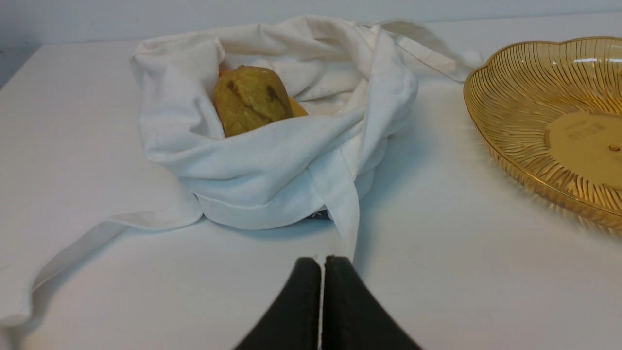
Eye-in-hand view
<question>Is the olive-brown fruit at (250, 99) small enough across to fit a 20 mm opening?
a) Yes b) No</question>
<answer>b</answer>
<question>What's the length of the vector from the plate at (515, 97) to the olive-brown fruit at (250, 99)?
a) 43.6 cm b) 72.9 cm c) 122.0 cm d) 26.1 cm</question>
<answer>d</answer>
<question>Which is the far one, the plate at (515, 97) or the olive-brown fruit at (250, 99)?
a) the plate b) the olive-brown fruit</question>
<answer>a</answer>
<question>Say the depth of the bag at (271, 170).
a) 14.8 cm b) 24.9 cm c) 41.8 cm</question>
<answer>b</answer>
